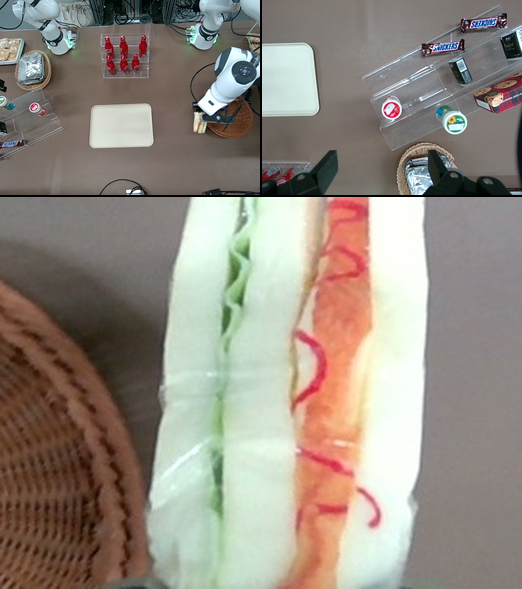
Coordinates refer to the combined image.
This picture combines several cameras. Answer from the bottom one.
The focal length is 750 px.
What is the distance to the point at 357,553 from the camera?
117mm

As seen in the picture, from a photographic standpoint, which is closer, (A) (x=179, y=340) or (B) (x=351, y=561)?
(B) (x=351, y=561)

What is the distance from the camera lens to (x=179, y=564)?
0.122 m

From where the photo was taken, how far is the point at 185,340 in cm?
14.0

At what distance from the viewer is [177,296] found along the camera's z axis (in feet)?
0.481

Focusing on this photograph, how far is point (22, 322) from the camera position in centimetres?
36.1

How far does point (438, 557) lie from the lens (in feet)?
1.420

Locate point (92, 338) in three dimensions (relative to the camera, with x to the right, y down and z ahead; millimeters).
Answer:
(-91, -31, 420)

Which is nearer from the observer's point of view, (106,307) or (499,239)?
(499,239)

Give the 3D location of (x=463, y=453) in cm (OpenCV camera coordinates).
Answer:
(11.4, 3.4, 41.7)

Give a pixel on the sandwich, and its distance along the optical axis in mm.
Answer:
[290,411], 126 mm

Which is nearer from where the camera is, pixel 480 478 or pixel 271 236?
pixel 271 236

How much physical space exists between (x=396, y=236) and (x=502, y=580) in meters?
0.344

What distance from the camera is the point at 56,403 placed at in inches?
16.31

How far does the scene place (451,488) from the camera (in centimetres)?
42.3

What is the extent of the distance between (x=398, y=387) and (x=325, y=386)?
0.041ft

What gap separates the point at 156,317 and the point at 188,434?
0.291 metres

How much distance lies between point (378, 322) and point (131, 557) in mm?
285
